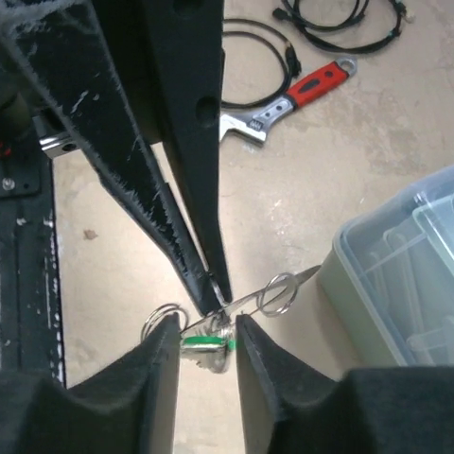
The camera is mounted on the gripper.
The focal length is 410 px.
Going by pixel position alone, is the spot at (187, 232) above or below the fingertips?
above
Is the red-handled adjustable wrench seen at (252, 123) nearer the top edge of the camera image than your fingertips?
yes
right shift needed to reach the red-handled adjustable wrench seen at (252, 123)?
yes
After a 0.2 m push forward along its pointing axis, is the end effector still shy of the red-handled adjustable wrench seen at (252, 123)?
yes
